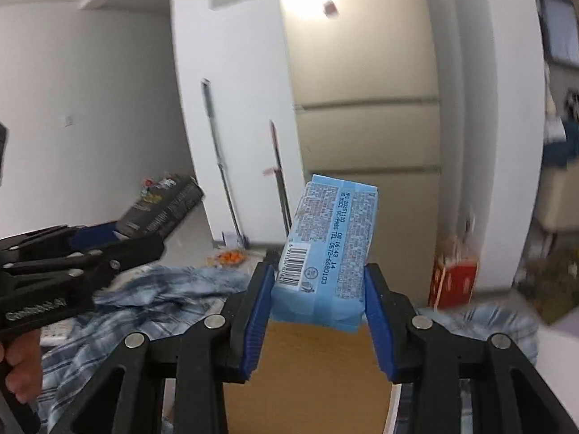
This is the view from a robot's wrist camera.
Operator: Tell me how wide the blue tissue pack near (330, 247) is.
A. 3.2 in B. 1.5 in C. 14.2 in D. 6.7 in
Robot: B.
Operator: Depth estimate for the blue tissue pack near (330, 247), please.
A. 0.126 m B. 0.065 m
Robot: A.
